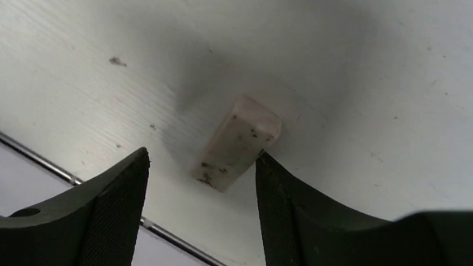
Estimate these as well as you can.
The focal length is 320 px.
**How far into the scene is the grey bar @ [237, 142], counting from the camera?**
136 millimetres

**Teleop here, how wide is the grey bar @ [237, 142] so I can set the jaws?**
21 millimetres

